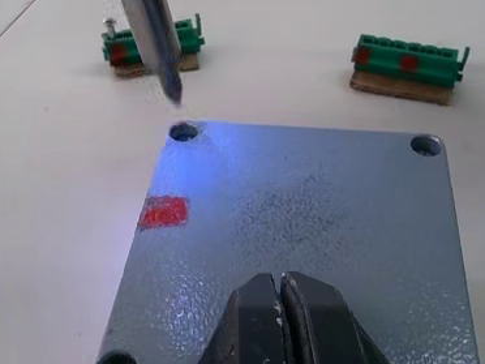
* **camera range to the small green-and-brown terminal block at [398, 68]:** 8.6 inches
* **estimated width of the small green-and-brown terminal block at [398, 68]:** 0.9 inches
* **the small green-and-brown terminal block at [398, 68] long side:** 1.8 inches
